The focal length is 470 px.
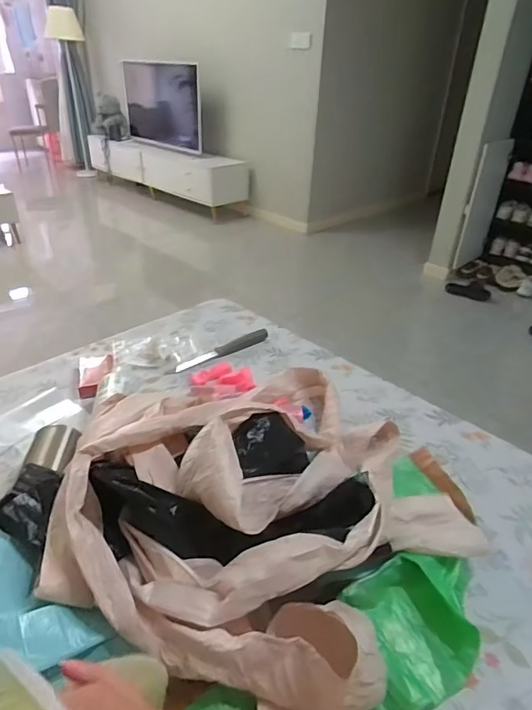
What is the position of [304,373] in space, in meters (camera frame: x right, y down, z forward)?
(0.060, 0.031, 0.755)

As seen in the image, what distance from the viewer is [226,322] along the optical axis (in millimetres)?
978

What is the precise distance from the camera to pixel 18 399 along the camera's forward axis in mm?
727

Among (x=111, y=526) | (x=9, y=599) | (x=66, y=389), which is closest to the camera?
(x=9, y=599)

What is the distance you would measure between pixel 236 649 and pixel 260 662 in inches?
0.81

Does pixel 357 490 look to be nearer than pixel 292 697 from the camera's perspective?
No

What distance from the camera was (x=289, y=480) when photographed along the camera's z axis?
51.6 centimetres

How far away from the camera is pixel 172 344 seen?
0.863m

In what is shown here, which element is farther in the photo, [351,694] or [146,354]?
[146,354]

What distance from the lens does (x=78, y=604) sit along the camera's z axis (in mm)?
408

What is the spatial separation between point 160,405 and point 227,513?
194 mm

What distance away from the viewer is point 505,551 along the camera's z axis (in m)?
0.543

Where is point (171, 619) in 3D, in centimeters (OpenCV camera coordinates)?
(-8.2, 22.8, 40.5)

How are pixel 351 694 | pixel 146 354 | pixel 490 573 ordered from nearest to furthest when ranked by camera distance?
pixel 351 694 → pixel 490 573 → pixel 146 354

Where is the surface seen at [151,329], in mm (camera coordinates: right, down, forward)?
(-222, -48, 910)

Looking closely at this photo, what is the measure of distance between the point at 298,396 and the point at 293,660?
42.4 centimetres

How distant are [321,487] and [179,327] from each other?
511 millimetres

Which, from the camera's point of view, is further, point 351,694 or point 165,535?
point 165,535

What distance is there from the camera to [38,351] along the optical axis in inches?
84.16

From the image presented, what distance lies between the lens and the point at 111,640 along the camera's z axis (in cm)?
40.5

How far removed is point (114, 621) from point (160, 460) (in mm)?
166

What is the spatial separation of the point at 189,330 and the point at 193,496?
522 mm

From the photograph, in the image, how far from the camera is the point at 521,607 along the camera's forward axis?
48.1cm
